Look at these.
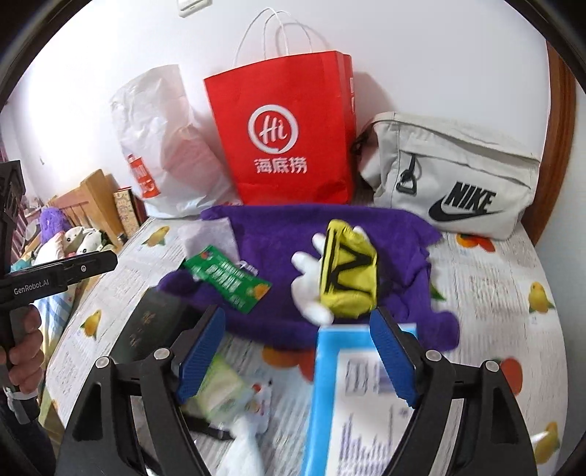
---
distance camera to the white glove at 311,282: 11 inches.
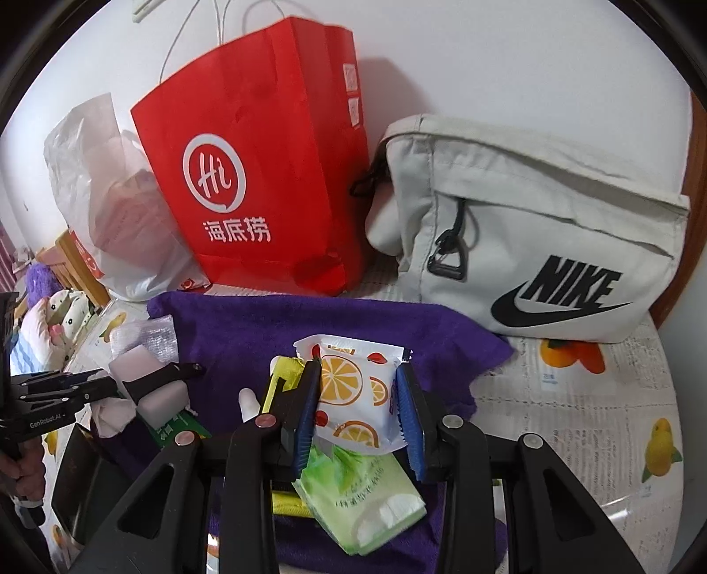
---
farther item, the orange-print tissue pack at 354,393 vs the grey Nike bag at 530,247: The grey Nike bag.
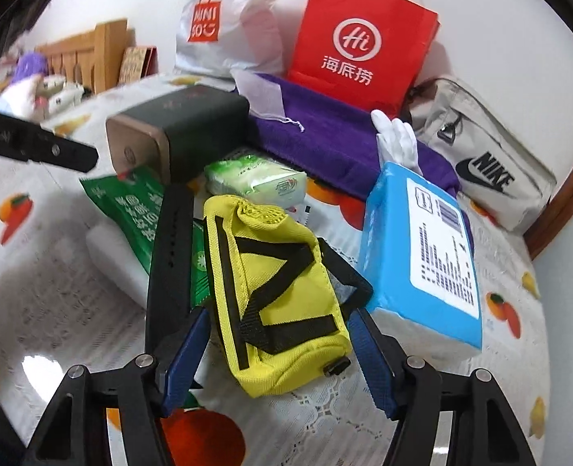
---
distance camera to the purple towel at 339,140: 13 inches.
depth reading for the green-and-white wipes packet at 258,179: 7 inches.
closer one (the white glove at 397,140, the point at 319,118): The white glove at 397,140.
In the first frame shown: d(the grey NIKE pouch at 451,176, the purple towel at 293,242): 11 inches.
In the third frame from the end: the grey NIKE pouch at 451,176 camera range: 11 inches.
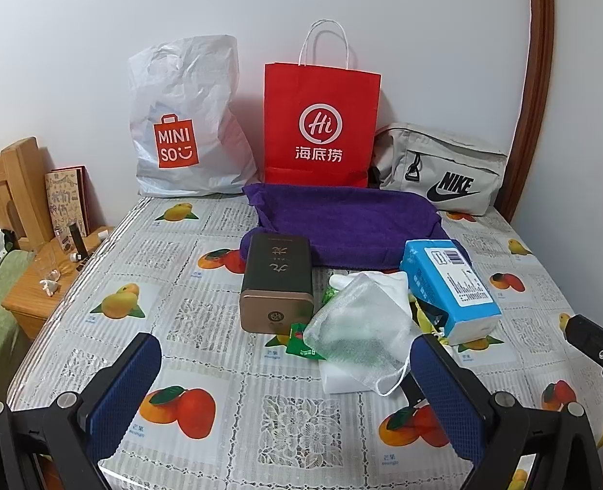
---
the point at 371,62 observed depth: 23 inches.
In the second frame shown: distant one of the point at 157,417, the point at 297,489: The point at 157,417.
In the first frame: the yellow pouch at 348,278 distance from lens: 10 inches.
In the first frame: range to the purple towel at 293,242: 14 inches.
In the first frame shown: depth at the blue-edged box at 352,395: 6 inches.
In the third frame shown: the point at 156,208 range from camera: 6 inches.
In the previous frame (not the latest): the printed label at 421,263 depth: 5 inches.
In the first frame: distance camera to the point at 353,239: 10 inches.
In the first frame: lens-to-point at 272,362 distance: 9 inches.
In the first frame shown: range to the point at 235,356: 9 inches.
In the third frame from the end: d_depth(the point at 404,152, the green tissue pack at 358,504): 3 inches.
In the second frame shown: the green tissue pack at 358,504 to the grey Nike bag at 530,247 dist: 8 inches.
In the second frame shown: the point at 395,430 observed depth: 4 inches.
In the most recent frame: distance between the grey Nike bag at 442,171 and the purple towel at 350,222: 10 inches.
